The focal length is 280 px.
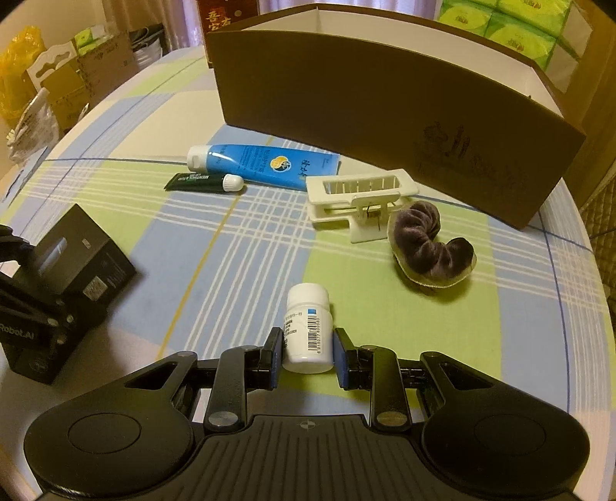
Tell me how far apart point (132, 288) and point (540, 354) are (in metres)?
0.314

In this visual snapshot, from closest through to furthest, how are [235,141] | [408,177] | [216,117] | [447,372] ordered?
1. [447,372]
2. [408,177]
3. [235,141]
4. [216,117]

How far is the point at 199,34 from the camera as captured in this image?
1.097 meters

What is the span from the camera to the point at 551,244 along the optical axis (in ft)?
0.687

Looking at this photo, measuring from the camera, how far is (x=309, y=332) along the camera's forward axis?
0.130 meters

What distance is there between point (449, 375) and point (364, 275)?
122 mm

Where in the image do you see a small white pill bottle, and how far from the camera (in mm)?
(308, 331), 131 mm

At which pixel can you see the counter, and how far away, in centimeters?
(239,246), 21.2 centimeters

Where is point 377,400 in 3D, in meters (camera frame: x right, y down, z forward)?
(0.018, 0.034, 0.066)

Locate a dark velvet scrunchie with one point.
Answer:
(431,246)

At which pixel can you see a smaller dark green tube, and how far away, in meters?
(202,182), 0.240 meters

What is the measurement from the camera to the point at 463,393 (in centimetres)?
6.2

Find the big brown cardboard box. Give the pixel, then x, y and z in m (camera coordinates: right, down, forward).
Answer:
(385, 96), at (0.060, -0.132, 0.190)

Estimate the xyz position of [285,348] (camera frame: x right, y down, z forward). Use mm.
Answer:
(-10, 38, 130)

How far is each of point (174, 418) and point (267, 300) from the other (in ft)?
0.440

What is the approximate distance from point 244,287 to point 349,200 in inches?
3.77

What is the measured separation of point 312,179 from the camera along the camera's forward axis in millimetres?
214

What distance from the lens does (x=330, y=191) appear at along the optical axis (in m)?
0.216

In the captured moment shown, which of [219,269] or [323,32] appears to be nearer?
[219,269]

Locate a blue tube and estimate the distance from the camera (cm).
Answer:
(266, 164), 24.4 cm

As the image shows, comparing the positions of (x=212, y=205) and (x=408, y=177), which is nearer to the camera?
(x=408, y=177)

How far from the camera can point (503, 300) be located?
0.182m

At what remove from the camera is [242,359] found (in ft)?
0.298
